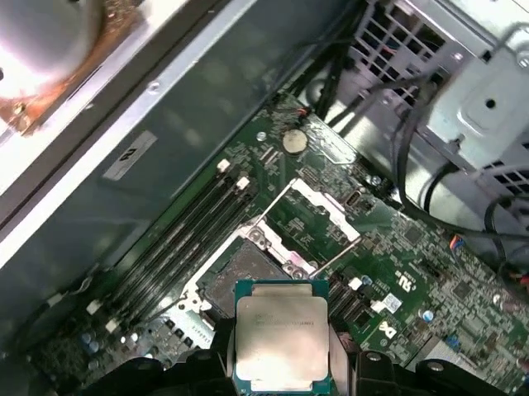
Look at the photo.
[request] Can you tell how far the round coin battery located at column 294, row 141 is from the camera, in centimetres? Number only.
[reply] 26.7
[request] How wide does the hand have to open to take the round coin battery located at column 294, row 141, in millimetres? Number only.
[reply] 21
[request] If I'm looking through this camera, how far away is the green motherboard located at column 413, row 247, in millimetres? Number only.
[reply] 265
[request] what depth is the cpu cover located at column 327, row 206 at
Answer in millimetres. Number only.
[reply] 268
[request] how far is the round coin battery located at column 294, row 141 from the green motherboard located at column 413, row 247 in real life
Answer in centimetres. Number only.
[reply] 13.0
